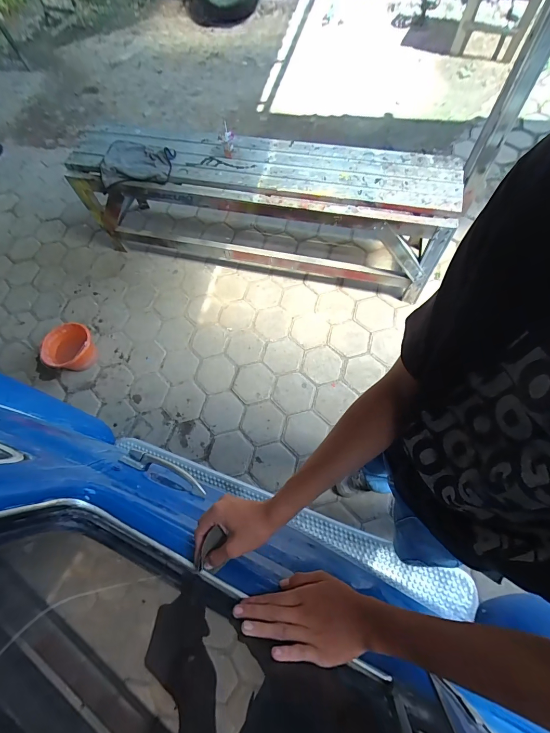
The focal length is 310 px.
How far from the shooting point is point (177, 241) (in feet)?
5.68

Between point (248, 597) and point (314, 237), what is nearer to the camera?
point (248, 597)

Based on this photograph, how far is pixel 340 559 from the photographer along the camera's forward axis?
103.8cm

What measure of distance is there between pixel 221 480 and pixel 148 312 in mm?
1076

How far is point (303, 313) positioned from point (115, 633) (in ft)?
6.36

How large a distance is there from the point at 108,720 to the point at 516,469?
1.97m

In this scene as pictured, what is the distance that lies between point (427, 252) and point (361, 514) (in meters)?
1.11

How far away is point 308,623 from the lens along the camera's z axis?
0.39 m

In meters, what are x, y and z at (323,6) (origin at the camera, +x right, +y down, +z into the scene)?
(0.283, -2.118, 1.853)

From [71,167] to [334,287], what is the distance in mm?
1419

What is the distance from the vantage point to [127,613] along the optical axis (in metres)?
1.69

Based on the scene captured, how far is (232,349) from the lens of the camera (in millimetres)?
1633

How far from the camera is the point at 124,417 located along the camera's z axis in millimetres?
1530

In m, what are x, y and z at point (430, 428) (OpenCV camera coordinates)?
(0.180, 0.072, 0.366)

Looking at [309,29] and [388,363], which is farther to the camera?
[309,29]

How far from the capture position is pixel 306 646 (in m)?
0.38

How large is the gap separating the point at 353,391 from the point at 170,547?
3.750ft

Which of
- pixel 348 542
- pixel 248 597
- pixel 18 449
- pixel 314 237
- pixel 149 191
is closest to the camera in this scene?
pixel 248 597

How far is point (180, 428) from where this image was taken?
1492 millimetres

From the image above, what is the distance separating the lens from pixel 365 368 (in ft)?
5.03

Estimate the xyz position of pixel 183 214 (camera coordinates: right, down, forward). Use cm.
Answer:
(-57.9, -95.6, 198.6)

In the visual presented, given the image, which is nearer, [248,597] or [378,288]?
[248,597]

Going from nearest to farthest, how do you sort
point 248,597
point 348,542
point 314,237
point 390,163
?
point 248,597, point 348,542, point 390,163, point 314,237
